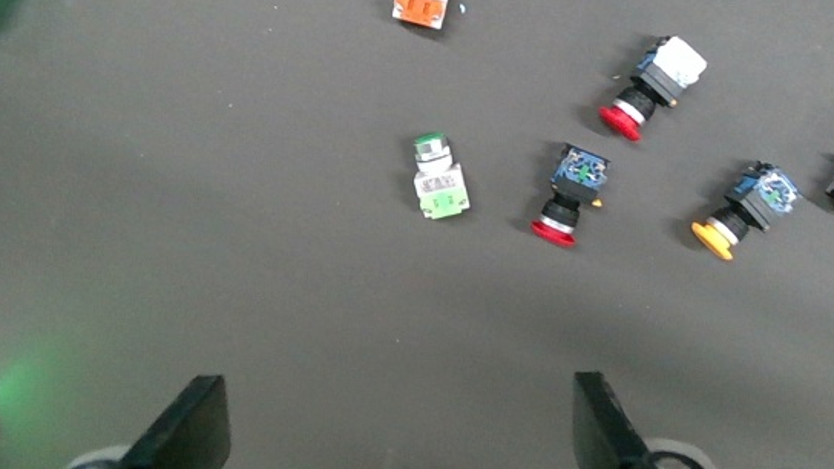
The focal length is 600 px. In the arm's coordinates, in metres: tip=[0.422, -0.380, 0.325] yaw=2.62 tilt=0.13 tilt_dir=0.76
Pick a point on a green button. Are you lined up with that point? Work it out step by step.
Green button: pixel (439, 181)
Where the gripper would land: (441, 184)
Error right in the image ≈ -0.001 m
Error up in the image ≈ 0.003 m
Image right, in the arm's axes = (cos(yaw), sin(yaw)) = (cos(2.62), sin(2.62)) = (-0.867, 0.498)
Image up, in the arm's axes = (-sin(yaw), cos(yaw)) = (-0.498, -0.867)
Move = error right × image right + error up × image up = -0.001 × (-0.867, 0.498) + 0.003 × (-0.498, -0.867) = (-0.001, -0.003) m
New position = tip + move = (0.422, -0.380) + (-0.001, -0.003) = (0.421, -0.383) m
Length of the move = √((-0.001)² + (-0.003)²) = 0.003 m
Lined up (within 0.02 m)? 0.003 < 0.02, so yes
